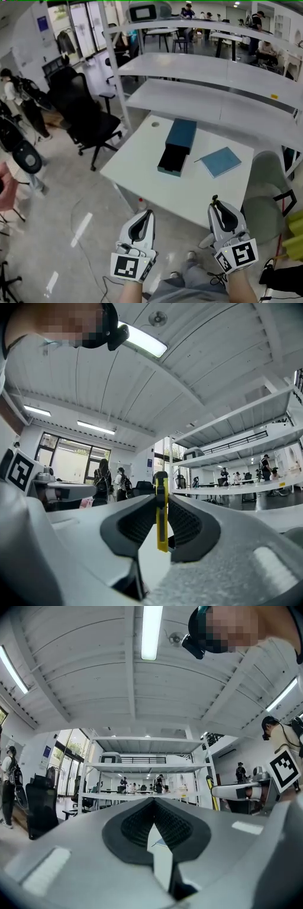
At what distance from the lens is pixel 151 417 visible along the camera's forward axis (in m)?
2.408

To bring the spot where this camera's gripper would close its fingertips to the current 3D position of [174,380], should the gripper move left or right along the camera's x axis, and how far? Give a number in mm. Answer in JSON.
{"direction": "right", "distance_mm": 336}

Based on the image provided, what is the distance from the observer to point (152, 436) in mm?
3053

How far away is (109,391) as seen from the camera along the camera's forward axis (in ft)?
5.430

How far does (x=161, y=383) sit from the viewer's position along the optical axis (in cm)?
143.6

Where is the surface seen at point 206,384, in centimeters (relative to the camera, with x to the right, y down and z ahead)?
(102.9, -136.3, 126.5)

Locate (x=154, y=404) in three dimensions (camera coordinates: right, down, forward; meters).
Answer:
(0.044, -1.182, 1.975)

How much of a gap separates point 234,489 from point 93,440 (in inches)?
184.64

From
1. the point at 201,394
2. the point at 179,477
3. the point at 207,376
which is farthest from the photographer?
the point at 179,477

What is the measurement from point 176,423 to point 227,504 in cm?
295.3

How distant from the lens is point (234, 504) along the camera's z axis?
1.799m

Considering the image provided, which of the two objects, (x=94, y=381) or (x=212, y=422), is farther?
(x=94, y=381)

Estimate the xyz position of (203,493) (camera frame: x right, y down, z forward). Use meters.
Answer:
(0.584, 0.455, 0.883)

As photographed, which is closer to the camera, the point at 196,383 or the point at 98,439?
the point at 196,383

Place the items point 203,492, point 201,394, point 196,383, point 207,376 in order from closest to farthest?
1. point 203,492
2. point 207,376
3. point 196,383
4. point 201,394

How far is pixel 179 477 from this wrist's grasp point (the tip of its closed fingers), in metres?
3.591

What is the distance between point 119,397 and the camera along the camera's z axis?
181.0cm

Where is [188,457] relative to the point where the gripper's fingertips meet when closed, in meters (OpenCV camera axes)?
(0.572, -0.005, 1.218)

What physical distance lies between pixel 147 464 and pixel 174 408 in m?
3.338

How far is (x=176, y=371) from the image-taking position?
1.158 metres

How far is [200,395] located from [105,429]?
2.618 meters

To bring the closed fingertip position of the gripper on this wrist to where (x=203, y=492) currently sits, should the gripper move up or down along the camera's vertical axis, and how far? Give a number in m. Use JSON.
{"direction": "down", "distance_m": 0.393}

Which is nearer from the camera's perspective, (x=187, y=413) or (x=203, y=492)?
(x=203, y=492)

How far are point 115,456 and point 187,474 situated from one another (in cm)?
490.4

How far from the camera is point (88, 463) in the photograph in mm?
3722

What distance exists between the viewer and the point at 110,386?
1.532 meters

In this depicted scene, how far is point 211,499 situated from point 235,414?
292.8cm
